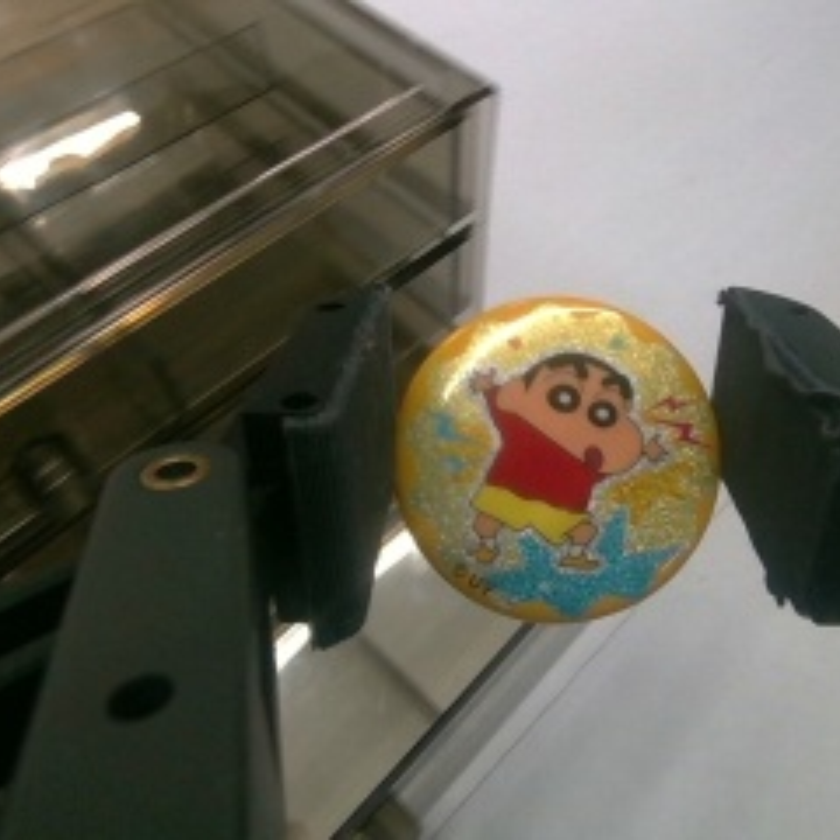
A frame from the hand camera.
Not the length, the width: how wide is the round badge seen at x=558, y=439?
About 0.038 metres, judging by the image.
